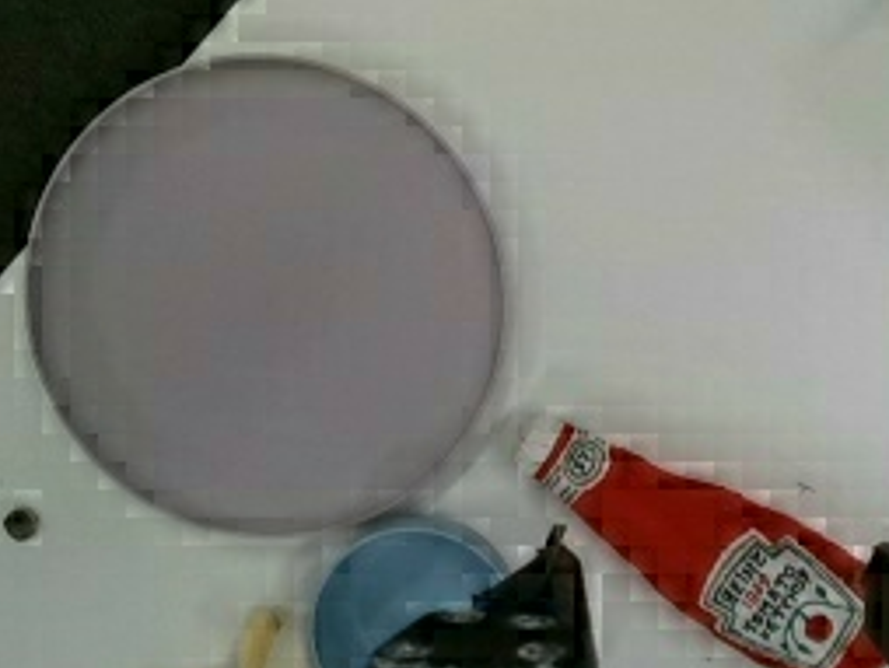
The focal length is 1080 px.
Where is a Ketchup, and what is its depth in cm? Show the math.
Position in the image: (715, 561)
Edge pixels: (683, 610), (748, 502)
Span in pixels = √((748 - 683)² + (610 - 502)²) = 126 px
Real span ≈ 6.4 cm
Depth = focal length · real span / span in pixels = 1080 · 6.4 / 126 = 54.9 cm
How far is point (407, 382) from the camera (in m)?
0.537
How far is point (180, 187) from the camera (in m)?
0.526
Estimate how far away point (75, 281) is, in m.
0.520
